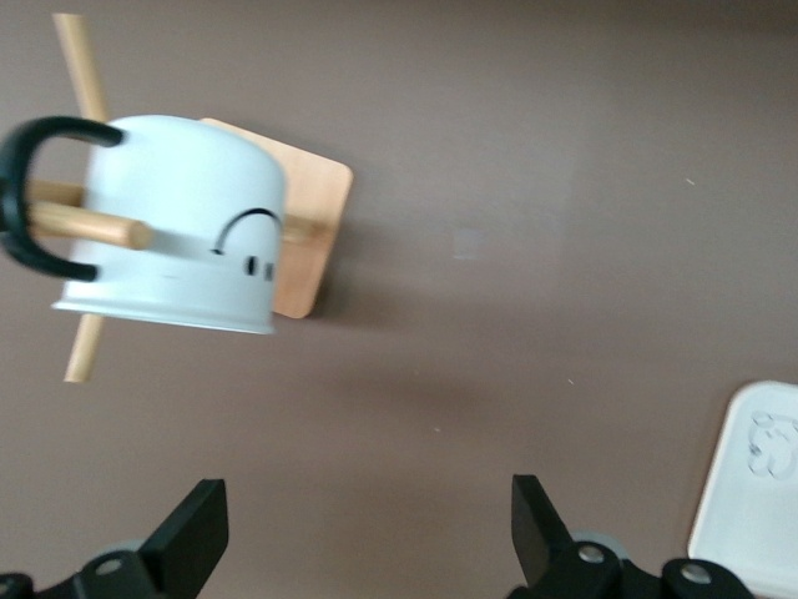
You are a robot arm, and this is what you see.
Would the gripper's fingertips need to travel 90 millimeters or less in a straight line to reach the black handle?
no
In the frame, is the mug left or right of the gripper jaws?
left
